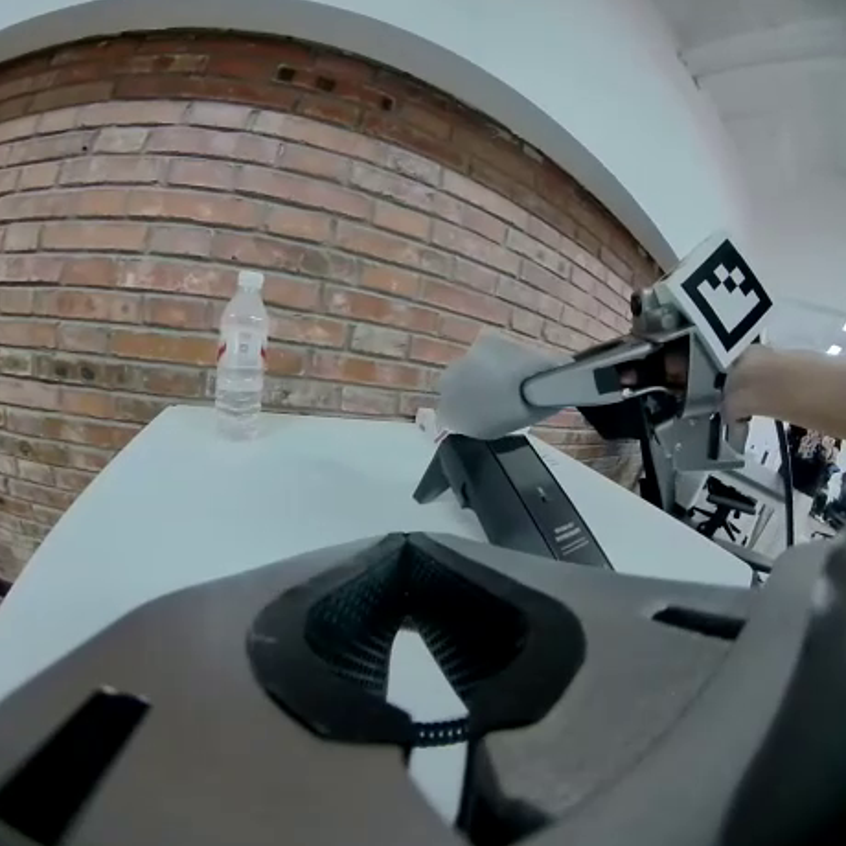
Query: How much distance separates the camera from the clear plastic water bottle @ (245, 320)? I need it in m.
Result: 0.313
